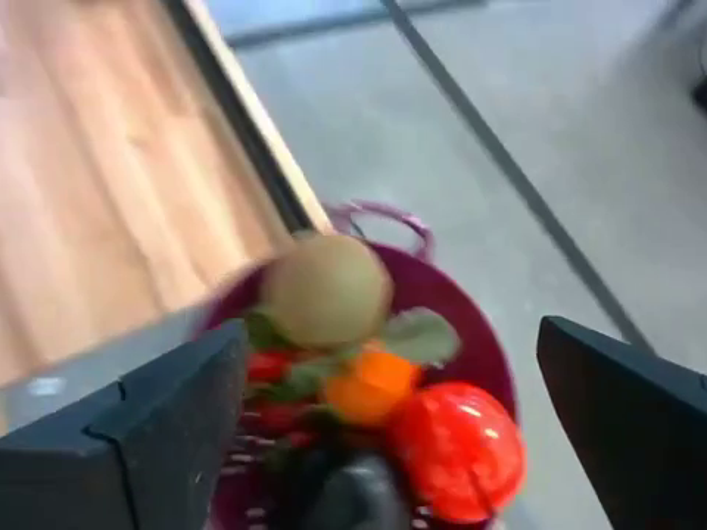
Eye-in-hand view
What's the z-distance of the point at (x=579, y=49) from the camera?
215 centimetres

What's the camera depth reading for the point at (x=461, y=415)?
19 centimetres

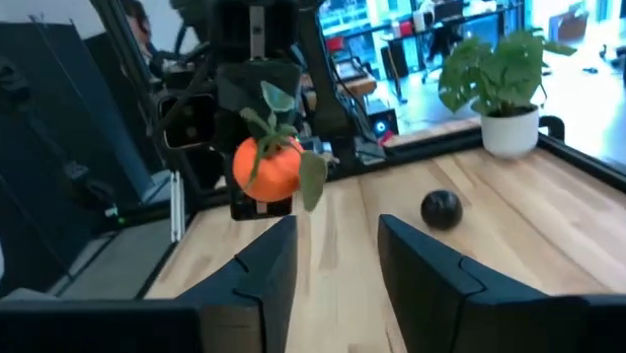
What's the z-distance of the point at (x=50, y=230) from the camera?
237 centimetres

What's the camera depth reading for the point at (x=496, y=12)?
383 centimetres

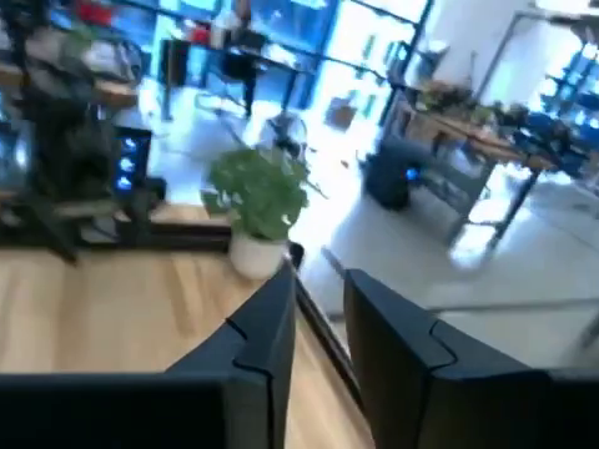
What's the z-distance of the point at (x=484, y=150) from the camera?
310 centimetres

What's the camera depth reading for the point at (x=451, y=175)?
340 centimetres

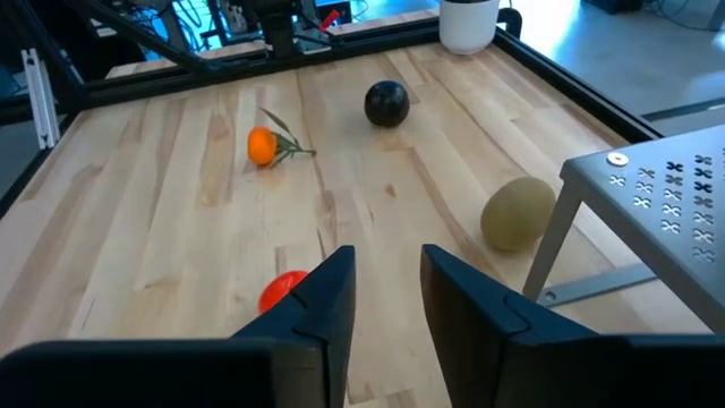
What's the z-distance of the point at (x=624, y=113) from the camera?
43 centimetres

What's the camera depth reading for the point at (x=39, y=83)?
55 centimetres

